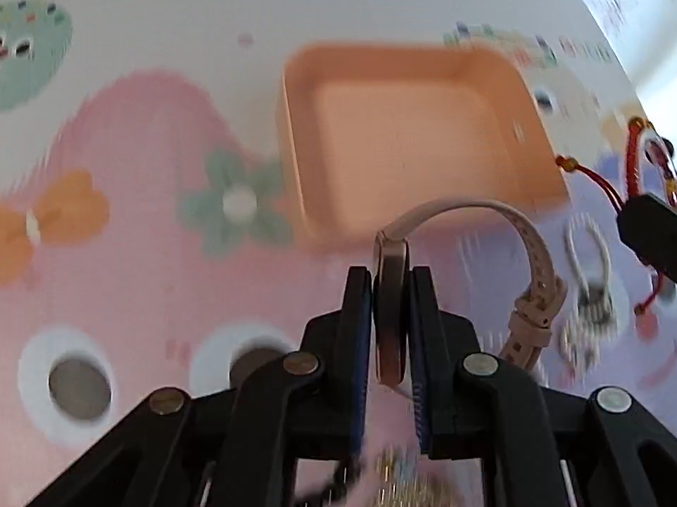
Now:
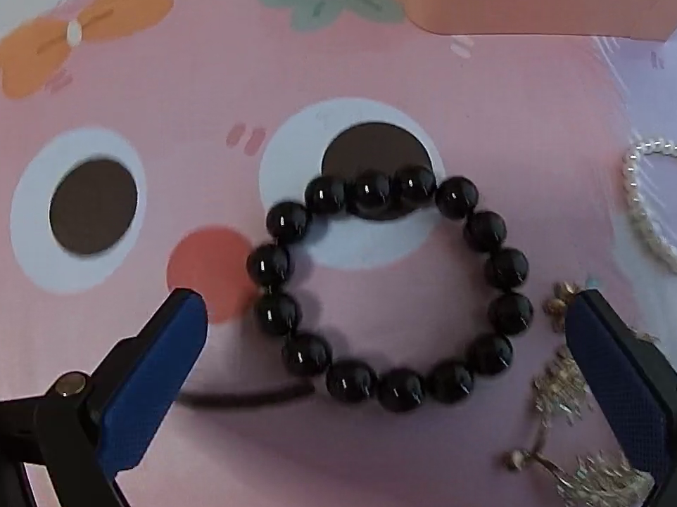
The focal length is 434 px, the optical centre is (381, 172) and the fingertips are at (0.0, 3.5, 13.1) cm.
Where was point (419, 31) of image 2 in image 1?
[302, 255]
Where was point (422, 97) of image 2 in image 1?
[300, 320]
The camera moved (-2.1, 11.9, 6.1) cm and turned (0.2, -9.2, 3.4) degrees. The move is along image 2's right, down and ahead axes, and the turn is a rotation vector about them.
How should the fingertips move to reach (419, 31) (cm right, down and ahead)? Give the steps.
In image 1: (302, 255)
Lens distortion: small
With the camera's turn undone = (302, 255) rotated by (-0.2, 9.2, -3.4) degrees = (377, 258)
Shift in y = 258 - 31 = 227 px
Pixels from centre = 258 - 172 = 86 px
Depth = (focal length * move down - pixels from centre * move ahead) / shift = (434 * 11.9 - 86 * 6.1) / 227 = (5164.6 - 524.6) / 227 = 4640 / 227 = 20.4 cm
Right of the camera ≈ 1.8 cm
Down from the camera ≈ -6.9 cm
Offset = (right, down, depth) - fingertips = (1.8, -6.9, 20.4) - (0.0, 3.5, 13.1) = (1.8, -10.4, 7.3) cm
Would closing now pinch that exact spot? no
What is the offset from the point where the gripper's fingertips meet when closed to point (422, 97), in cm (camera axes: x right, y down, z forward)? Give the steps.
In image 1: (300, 320)
Lens distortion: small
With the camera's turn undone = (300, 320) rotated by (-0.2, 9.2, -3.4) degrees = (379, 322)
Shift in y = 322 - 97 = 225 px
Pixels from centre = 322 - 172 = 150 px
Depth = (focal length * move down - pixels from centre * move ahead) / shift = (434 * 11.9 - 150 * 6.1) / 225 = (5164.6 - 915) / 225 = 4249.6 / 225 = 18.9 cm
Right of the camera = (x - centre x) * depth / focal length = (422 - 381) * 18.9 / 434 = 1.8 cm
Down from the camera = (y - centre y) * depth / focal length = (97 - 172) * 18.9 / 434 = -3.3 cm
Offset = (right, down, depth) - fingertips = (1.8, -3.3, 18.9) - (0.0, 3.5, 13.1) = (1.8, -6.8, 5.8) cm
Would closing now pinch that exact spot? no
